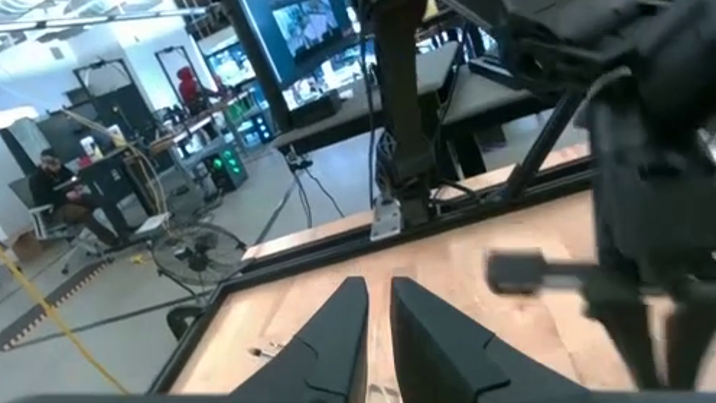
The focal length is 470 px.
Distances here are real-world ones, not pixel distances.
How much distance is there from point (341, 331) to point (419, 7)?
19.53 inches

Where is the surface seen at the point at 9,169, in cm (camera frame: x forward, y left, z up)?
(472.8, 372.2, 34.0)

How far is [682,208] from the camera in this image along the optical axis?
22.7 centimetres

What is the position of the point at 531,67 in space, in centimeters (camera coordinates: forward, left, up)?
(32.8, -11.8, 9.1)

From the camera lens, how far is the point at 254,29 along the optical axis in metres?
1.066

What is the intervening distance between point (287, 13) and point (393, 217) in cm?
68.9

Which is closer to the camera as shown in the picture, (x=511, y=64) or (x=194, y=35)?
(x=511, y=64)

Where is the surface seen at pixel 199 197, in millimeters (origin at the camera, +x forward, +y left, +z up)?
(4737, 1637, 43)

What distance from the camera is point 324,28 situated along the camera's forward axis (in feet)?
4.389

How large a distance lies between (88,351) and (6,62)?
3590mm

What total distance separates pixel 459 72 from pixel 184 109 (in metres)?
4.242

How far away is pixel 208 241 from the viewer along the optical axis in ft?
8.683

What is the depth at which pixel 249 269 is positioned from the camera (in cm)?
83.7

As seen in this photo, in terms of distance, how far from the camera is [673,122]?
257 millimetres

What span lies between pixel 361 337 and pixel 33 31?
5837 mm

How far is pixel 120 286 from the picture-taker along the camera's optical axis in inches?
142.56

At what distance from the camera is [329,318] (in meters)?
0.081

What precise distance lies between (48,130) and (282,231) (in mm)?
2557

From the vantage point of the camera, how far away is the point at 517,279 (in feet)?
0.907

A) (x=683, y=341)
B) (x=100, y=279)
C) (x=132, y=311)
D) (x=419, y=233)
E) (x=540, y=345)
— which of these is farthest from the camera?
(x=100, y=279)

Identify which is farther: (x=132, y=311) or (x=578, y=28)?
(x=132, y=311)

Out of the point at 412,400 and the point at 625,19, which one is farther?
the point at 625,19

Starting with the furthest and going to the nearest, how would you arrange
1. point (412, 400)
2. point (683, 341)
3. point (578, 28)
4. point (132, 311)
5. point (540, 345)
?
point (132, 311)
point (540, 345)
point (578, 28)
point (683, 341)
point (412, 400)
